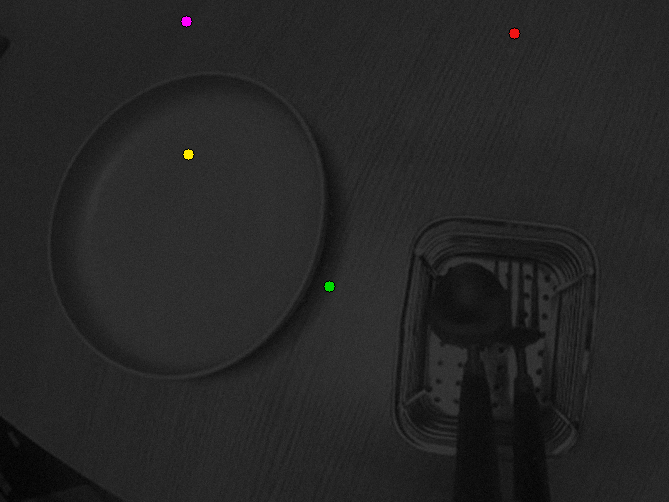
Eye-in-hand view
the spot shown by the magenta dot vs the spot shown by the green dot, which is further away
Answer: the spot shown by the magenta dot
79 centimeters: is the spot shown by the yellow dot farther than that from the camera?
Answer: no
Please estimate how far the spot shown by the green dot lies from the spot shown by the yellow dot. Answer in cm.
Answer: approximately 14.6 centimeters
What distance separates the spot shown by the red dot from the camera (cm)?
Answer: approximately 33.4 centimeters
